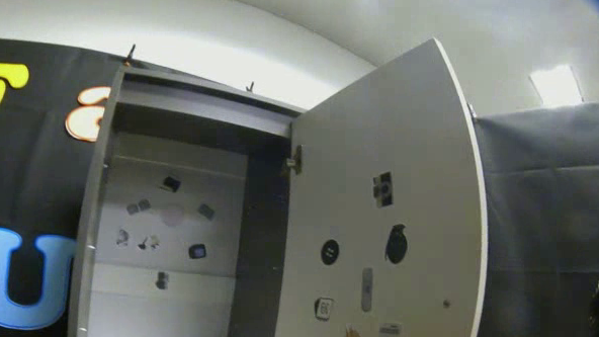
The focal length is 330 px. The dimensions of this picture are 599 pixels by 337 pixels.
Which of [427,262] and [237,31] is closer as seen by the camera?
[427,262]

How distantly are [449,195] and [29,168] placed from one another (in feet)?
3.167

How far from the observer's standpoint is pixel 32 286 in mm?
577

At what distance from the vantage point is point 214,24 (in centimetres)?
140.1

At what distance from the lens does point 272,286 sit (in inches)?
23.41

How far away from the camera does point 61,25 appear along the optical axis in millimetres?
898

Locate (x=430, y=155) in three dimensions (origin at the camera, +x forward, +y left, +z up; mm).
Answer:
(360, -154, 24)

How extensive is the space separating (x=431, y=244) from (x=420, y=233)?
0.022 metres

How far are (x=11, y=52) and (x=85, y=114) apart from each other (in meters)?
0.419

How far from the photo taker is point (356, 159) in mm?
479

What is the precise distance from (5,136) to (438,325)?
108.6 cm

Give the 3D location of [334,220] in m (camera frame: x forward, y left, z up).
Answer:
(0.490, -0.055, -0.086)

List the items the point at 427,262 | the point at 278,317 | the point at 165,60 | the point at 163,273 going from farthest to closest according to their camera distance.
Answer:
the point at 165,60
the point at 163,273
the point at 278,317
the point at 427,262

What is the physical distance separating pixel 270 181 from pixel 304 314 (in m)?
0.355

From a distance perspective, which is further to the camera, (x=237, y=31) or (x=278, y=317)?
(x=237, y=31)

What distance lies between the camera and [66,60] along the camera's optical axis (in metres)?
0.852

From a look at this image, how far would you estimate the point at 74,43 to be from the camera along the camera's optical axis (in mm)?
912

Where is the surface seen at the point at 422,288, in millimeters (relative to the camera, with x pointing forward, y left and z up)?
(315, -142, -134)

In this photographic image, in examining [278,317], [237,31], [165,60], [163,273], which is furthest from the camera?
[237,31]

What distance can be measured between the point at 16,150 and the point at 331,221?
86.5cm

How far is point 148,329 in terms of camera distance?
0.618 meters

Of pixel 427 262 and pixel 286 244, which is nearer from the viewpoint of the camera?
pixel 427 262

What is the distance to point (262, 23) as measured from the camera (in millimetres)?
1624
